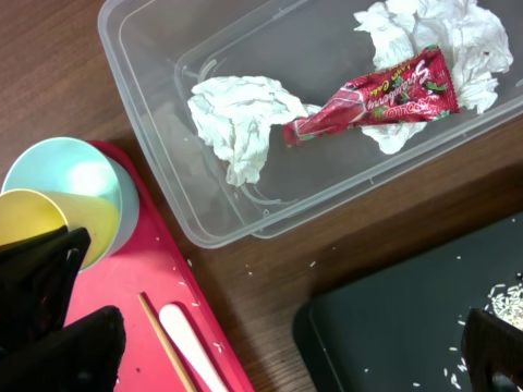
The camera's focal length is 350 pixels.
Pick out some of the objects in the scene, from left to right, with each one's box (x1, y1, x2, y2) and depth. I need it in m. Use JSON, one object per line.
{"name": "light blue cup", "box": [2, 137, 139, 260], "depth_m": 0.329}
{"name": "red tray", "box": [66, 142, 254, 392], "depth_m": 0.332}
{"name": "wooden chopstick", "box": [138, 293, 197, 392], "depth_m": 0.321}
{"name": "white plastic spoon", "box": [159, 304, 228, 392], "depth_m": 0.322}
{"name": "crumpled white tissue", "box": [188, 76, 319, 186], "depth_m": 0.297}
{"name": "red candy wrapper", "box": [284, 47, 459, 145], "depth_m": 0.267}
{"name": "crumpled white tissue", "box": [355, 0, 513, 154], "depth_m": 0.272}

